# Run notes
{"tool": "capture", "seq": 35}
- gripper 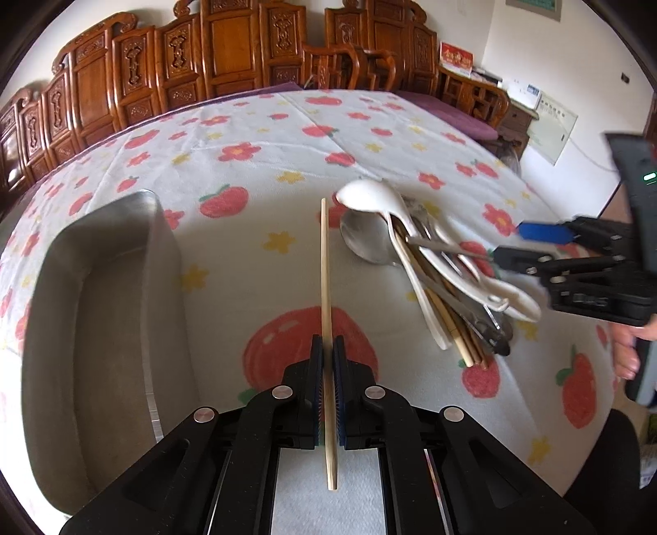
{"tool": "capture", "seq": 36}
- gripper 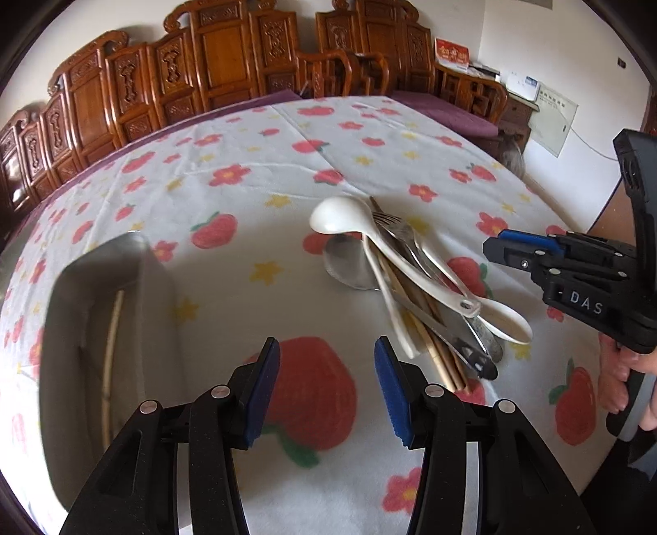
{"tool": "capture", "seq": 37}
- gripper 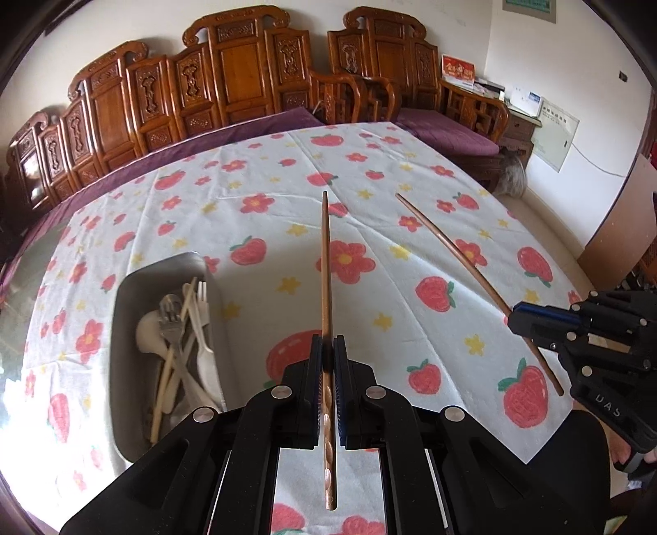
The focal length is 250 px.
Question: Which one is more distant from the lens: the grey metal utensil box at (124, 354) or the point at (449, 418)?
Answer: grey metal utensil box at (124, 354)

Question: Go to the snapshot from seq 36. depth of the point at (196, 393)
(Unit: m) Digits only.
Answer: 0.140

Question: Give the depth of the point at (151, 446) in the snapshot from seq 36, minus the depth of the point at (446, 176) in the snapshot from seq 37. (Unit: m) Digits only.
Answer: -0.407

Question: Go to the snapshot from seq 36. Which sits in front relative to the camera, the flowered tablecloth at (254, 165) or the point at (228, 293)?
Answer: point at (228, 293)

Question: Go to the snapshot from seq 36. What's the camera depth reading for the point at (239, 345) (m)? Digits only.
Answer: 0.163

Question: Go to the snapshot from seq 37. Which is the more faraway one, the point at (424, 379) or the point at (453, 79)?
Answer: point at (453, 79)

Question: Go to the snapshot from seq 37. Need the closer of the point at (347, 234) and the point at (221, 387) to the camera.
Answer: point at (221, 387)

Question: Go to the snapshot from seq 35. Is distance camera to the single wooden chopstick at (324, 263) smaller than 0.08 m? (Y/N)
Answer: N.

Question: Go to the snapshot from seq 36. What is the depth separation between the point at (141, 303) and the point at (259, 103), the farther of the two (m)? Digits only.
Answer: 0.704

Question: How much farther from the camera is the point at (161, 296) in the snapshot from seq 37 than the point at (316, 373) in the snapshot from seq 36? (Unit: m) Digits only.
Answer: 0.116

